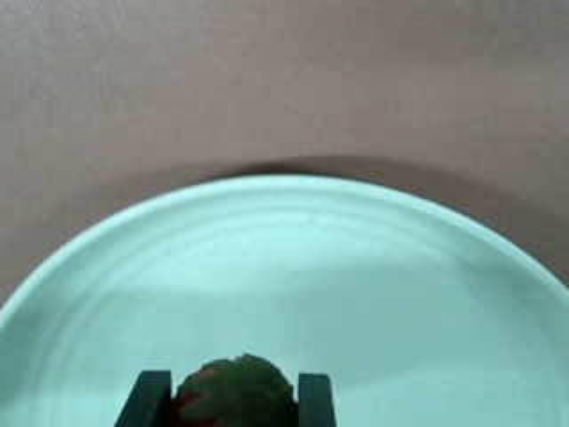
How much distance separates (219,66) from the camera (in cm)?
19.3

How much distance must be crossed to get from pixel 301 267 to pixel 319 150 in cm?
3.5

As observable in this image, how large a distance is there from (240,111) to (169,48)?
0.087 feet

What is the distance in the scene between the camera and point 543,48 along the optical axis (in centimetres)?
18.6

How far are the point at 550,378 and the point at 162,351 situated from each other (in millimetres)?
115

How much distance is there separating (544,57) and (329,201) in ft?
0.232

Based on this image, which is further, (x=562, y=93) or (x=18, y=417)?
(x=18, y=417)

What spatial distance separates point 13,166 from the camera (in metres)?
0.206

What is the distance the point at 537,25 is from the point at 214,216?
102mm

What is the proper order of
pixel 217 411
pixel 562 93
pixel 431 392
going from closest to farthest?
pixel 217 411
pixel 562 93
pixel 431 392

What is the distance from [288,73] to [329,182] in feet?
0.123

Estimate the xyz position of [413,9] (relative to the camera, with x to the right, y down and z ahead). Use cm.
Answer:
(3.5, -5.5, 18.5)

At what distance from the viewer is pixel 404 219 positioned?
18.3cm

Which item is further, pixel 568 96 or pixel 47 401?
pixel 47 401

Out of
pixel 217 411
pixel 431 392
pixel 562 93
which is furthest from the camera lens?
pixel 431 392

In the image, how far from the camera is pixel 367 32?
7.37 inches

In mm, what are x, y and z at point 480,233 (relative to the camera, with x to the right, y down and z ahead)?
(49, 5, 174)

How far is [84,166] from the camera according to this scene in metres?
0.204

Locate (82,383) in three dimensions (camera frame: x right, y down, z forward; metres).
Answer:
(-0.064, 0.053, 0.219)

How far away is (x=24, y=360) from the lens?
20.7 cm

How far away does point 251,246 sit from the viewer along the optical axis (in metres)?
0.199

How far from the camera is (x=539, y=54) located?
18.6 cm
